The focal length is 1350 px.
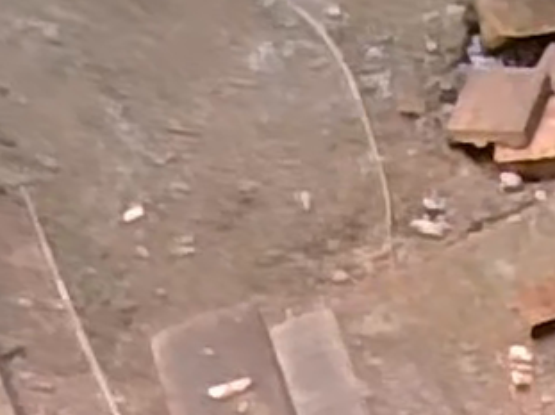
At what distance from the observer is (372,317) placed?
0.816 meters

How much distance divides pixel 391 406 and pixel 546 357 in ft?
0.313

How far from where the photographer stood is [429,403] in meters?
0.775

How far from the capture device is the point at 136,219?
2.829 ft

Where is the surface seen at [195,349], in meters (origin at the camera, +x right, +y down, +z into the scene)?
(-0.044, 0.079, 0.770)

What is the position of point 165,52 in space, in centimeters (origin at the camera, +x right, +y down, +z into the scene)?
(-7.3, -10.3, 92.3)

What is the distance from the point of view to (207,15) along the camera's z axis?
937 millimetres

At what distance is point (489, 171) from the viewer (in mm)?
879

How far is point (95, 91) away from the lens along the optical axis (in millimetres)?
909

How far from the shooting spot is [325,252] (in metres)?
0.843

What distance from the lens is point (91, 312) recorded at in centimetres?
84.3

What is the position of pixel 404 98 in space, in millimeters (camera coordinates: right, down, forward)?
(84, -73, 900)

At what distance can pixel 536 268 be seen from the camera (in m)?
0.811
